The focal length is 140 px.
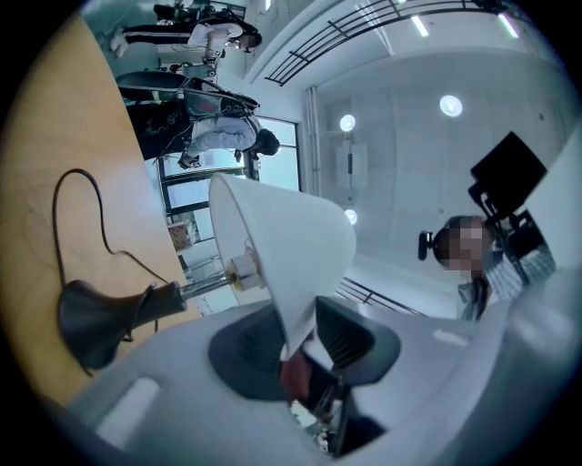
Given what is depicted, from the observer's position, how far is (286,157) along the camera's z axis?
432.5cm

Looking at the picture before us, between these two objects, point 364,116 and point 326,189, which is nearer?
point 364,116

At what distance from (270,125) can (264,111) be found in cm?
50.5

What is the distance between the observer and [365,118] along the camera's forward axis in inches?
128.30

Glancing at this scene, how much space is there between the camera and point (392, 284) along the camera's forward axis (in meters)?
3.092

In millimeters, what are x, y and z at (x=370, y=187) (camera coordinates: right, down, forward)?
(2281, -1368, 3845)

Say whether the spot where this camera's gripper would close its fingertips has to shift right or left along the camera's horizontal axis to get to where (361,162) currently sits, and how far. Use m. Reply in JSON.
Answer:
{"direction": "right", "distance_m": 1.956}

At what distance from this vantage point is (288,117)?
145.24 inches

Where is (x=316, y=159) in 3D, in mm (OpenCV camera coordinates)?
(690, -2489, 4366)

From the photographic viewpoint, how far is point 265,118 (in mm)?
3456

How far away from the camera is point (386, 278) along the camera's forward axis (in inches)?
132.69

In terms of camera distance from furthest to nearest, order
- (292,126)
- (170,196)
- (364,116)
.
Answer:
1. (292,126)
2. (364,116)
3. (170,196)

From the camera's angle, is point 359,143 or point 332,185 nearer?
point 359,143

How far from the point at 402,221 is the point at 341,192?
2.198 m

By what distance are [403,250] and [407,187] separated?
6.011ft

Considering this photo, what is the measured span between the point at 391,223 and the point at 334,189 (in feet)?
7.430

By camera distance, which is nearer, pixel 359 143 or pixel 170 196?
pixel 170 196

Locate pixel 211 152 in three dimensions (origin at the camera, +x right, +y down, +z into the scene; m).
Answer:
(-2.219, -2.074, 2.936)

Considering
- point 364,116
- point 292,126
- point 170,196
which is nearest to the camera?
point 170,196

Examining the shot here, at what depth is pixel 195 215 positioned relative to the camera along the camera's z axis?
303.8cm

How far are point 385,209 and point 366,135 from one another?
7.810 feet

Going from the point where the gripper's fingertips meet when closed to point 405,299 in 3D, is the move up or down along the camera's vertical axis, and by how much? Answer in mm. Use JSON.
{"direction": "down", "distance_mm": 1545}

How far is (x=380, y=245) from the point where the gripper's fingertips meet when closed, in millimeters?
4735

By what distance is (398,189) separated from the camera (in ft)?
10.729

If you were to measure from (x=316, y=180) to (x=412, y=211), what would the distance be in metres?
3.195

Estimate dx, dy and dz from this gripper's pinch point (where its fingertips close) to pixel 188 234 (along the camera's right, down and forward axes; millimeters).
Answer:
(-2507, -1, 2585)

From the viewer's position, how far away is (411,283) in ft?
9.873
